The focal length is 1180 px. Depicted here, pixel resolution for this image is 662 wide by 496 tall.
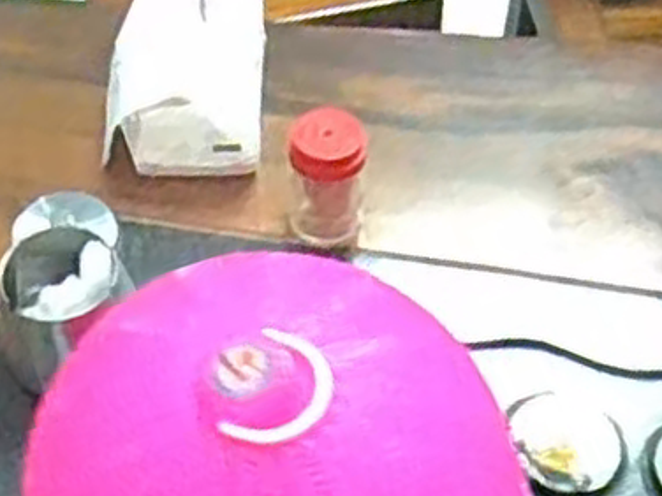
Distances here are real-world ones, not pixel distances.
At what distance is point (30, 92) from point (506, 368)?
0.412m

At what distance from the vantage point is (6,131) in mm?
866

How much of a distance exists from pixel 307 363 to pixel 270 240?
29.6 cm

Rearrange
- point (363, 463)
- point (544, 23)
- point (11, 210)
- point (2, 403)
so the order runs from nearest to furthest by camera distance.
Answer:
point (363, 463)
point (2, 403)
point (11, 210)
point (544, 23)

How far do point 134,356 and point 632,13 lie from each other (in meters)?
1.017

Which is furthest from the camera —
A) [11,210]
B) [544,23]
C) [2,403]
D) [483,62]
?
[544,23]

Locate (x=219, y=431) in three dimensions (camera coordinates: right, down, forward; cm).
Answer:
(-4.8, 7.8, 50.5)

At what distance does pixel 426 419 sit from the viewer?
1.824 feet

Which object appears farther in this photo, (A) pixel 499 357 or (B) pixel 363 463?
(A) pixel 499 357

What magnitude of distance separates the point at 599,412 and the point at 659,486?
0.053 m

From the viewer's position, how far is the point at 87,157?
0.848 metres

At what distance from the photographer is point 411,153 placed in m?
0.869

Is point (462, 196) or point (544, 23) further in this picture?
point (544, 23)

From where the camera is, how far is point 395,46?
94.1 centimetres

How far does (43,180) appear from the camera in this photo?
33.01 inches

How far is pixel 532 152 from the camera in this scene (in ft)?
2.824

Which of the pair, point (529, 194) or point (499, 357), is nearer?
point (499, 357)

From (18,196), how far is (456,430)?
0.400 meters

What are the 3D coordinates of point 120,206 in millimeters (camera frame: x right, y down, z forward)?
(-150, -29, 835)

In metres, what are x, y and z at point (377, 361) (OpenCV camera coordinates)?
(0.021, 0.051, 0.546)

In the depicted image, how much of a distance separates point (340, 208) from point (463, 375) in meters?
0.232

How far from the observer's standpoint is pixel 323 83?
892mm

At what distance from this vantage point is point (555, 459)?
72.0 centimetres
